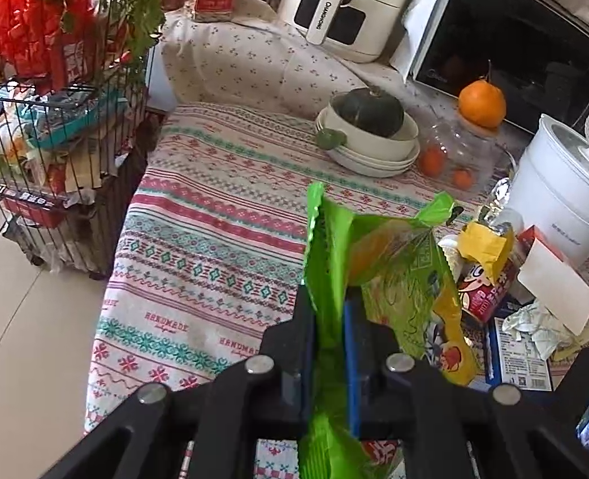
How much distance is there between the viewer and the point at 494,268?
0.317 meters

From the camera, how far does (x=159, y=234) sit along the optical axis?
35.6 cm

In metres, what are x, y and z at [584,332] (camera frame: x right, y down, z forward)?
(0.387, 0.139, 0.337)

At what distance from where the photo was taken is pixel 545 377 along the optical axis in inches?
12.04

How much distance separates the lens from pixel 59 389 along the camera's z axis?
457mm

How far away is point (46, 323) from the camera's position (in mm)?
525

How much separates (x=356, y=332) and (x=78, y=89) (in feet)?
1.447

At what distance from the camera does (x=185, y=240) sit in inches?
14.24

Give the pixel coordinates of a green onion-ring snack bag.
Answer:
(389,283)

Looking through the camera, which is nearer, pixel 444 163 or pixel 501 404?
pixel 501 404

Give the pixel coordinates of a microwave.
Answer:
(512, 45)

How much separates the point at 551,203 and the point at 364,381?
1.684 feet

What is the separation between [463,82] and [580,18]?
0.273m

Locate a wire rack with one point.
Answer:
[49,125]

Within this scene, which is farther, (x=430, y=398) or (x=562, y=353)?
(x=562, y=353)

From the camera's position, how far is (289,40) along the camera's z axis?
57.8cm

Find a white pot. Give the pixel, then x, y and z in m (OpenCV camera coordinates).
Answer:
(575, 205), at (0.412, -0.042, 0.388)

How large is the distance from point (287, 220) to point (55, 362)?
1.627 ft

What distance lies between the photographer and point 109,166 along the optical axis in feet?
1.672

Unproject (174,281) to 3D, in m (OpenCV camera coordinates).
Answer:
(-0.117, 0.042, 0.324)

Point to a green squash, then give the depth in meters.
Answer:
(373, 126), 0.485 meters
